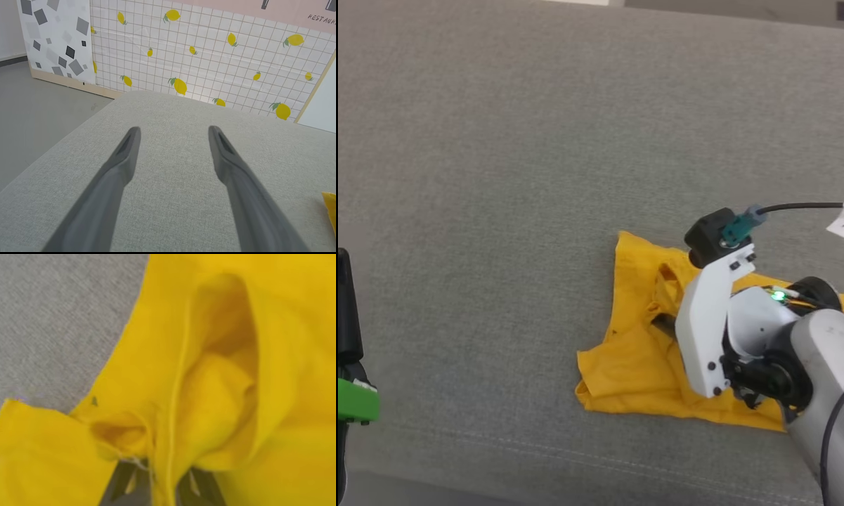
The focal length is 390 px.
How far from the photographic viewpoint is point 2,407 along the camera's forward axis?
0.16m

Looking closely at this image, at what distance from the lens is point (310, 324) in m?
0.11

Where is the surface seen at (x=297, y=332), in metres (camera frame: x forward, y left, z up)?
(0.113, -0.036, 0.013)

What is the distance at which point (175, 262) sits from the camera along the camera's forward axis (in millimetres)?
124

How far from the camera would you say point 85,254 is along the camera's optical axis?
0.16m

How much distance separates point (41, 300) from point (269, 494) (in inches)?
4.60

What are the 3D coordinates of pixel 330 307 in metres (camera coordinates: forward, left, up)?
(0.111, -0.044, 0.020)

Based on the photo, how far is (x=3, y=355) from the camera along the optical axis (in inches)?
6.70

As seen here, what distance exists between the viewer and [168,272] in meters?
0.12

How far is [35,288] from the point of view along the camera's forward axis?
166 millimetres

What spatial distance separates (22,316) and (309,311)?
11.5 centimetres

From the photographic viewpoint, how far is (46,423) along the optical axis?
0.472ft

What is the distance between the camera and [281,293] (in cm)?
11.2

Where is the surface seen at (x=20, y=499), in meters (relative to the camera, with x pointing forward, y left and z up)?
(0.141, 0.054, -0.044)
